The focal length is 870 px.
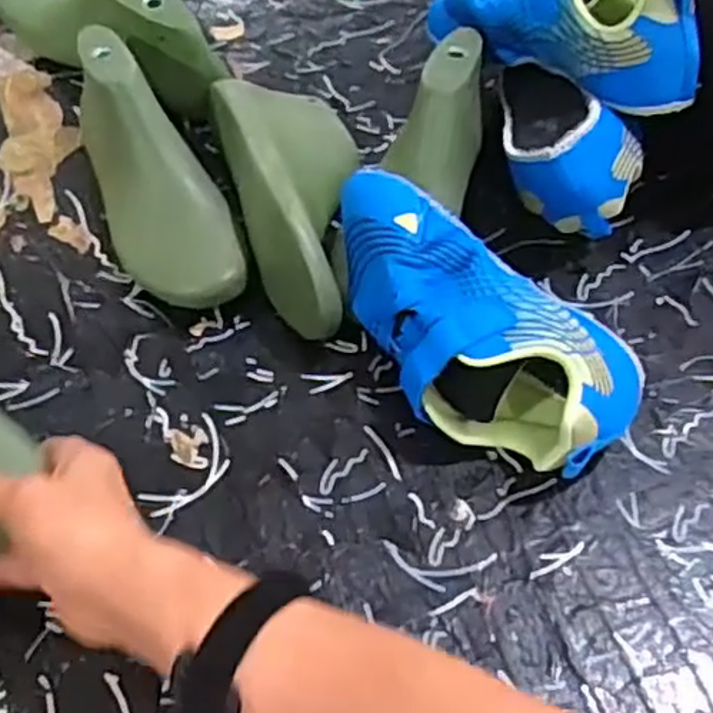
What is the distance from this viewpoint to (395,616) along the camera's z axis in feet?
1.532

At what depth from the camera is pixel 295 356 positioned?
1.859 feet

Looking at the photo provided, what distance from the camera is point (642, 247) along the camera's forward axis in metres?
0.615

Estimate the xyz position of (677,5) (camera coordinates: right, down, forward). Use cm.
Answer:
(20.0, -21.8, 53.8)

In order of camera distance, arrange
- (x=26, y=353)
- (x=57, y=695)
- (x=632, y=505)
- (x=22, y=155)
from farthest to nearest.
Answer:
1. (x=22, y=155)
2. (x=26, y=353)
3. (x=632, y=505)
4. (x=57, y=695)

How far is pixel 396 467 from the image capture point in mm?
515

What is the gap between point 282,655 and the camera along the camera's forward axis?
0.314 m

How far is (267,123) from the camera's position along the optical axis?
1.958 feet

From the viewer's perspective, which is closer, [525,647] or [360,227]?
[525,647]

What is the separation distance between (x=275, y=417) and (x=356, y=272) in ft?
0.339

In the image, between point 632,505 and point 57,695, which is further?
point 632,505

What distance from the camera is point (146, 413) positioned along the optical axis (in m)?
0.545

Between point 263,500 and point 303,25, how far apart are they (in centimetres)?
45.0

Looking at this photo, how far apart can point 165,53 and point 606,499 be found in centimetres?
44.7

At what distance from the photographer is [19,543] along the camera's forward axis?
15.53 inches

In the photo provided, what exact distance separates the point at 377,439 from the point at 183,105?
315 mm

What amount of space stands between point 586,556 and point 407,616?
10.6 centimetres

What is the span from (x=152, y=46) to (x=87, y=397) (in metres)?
0.273

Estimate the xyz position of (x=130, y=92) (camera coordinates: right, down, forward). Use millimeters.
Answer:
(-150, -176, 586)

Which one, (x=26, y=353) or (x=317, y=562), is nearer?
(x=317, y=562)

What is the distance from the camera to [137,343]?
576 millimetres

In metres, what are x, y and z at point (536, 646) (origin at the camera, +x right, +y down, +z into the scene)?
(0.095, 0.152, 0.453)

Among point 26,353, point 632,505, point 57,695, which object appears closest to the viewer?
point 57,695
